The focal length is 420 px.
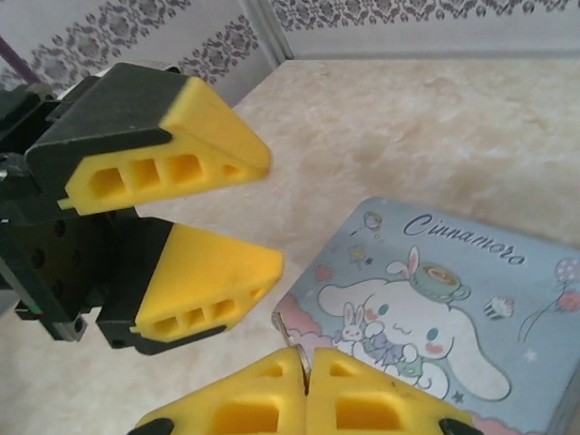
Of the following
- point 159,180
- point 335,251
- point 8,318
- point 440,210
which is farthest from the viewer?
point 8,318

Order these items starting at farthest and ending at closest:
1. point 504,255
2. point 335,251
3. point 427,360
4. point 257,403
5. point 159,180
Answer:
point 335,251
point 504,255
point 427,360
point 159,180
point 257,403

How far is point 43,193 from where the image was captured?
0.12m

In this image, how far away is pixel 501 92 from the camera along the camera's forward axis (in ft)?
1.54

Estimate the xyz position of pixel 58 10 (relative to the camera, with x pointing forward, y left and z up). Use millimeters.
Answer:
(610, 333, 299)

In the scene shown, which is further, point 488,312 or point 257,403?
point 488,312

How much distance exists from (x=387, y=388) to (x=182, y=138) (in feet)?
0.29

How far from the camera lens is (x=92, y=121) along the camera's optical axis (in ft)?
0.41

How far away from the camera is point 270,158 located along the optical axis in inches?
5.80

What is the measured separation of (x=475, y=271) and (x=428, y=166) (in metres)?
0.21

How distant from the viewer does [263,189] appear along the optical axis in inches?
21.44

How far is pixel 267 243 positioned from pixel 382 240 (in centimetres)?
19.2

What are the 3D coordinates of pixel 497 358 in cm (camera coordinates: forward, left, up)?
(21.1, -10.6, -7.2)

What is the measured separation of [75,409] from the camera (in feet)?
1.38

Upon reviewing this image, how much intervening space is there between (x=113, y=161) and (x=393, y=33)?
2.070 ft

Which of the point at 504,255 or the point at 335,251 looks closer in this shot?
the point at 504,255

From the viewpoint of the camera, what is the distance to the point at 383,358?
238 mm

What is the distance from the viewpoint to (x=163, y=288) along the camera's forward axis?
177mm

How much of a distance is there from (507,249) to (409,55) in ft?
1.58

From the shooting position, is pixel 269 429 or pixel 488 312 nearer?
pixel 269 429

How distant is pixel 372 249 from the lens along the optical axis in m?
0.30

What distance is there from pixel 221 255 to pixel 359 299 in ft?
0.39

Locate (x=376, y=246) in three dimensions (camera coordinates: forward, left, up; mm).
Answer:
(295, -61, -21)
